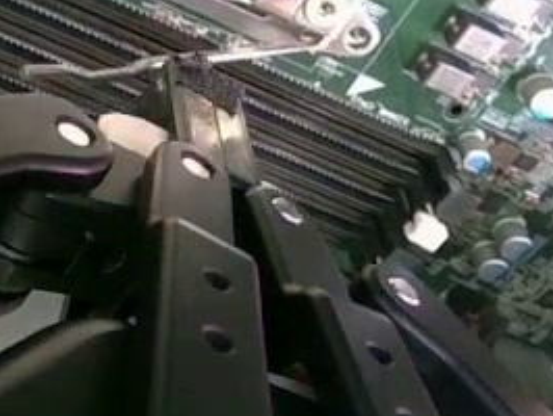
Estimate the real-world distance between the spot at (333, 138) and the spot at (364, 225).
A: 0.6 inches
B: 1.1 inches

B

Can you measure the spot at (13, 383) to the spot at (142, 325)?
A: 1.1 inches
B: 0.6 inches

B

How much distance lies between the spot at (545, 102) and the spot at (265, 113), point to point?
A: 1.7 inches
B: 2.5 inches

B

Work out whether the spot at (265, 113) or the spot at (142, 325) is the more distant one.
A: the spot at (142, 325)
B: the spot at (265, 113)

B

